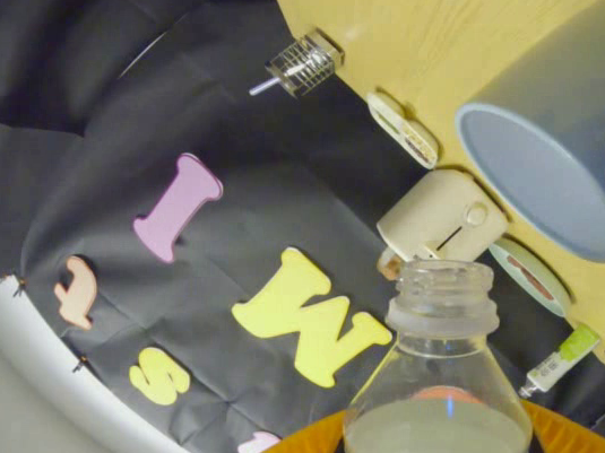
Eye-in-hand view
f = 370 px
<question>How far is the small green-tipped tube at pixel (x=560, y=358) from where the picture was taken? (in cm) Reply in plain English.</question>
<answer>The camera sees the small green-tipped tube at pixel (x=560, y=358) at a depth of 49.8cm.</answer>
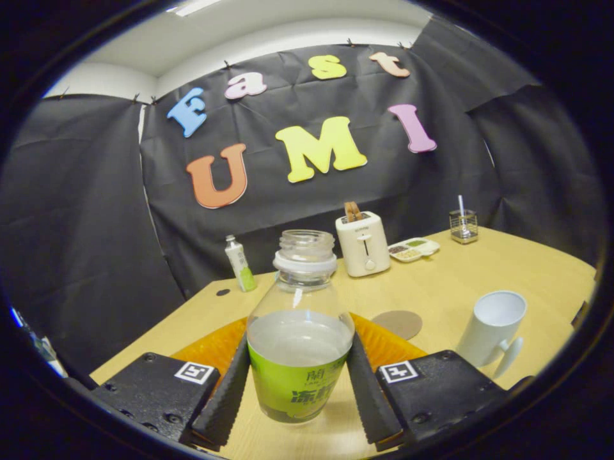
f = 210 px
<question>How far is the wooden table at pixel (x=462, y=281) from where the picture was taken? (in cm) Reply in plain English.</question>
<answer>The camera sees the wooden table at pixel (x=462, y=281) at a depth of 34.1cm.</answer>
